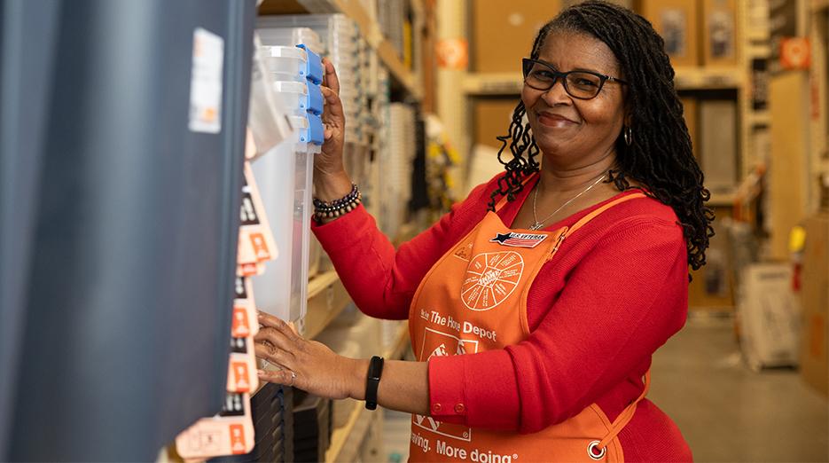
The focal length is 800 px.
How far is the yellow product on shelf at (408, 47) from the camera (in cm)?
367.5
